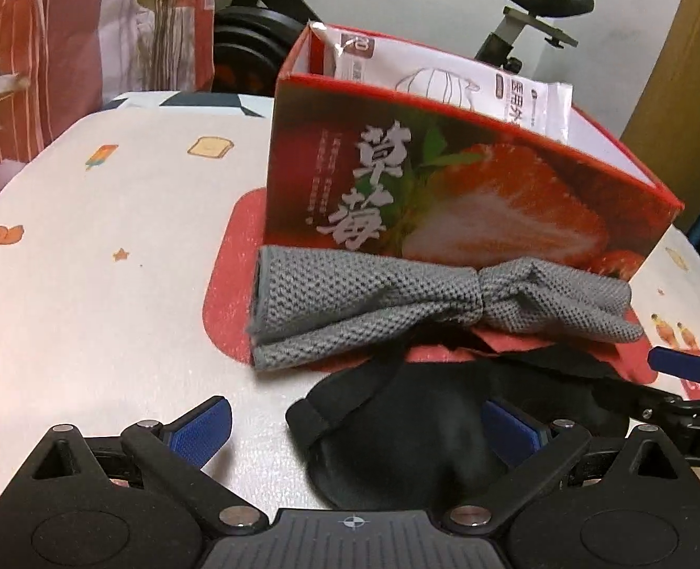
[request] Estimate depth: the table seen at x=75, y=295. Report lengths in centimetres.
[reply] Looks like 21.1 centimetres.
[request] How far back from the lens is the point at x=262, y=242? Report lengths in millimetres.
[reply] Estimated at 280 millimetres.
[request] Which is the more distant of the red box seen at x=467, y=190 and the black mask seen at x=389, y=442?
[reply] Probably the red box.
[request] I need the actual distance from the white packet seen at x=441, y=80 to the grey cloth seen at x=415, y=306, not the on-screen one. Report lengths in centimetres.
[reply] About 24.4 centimetres apart.
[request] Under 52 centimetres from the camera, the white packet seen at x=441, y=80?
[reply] Yep
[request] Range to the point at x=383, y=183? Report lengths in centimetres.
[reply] The point at x=383, y=183 sits about 22.4 centimetres away.
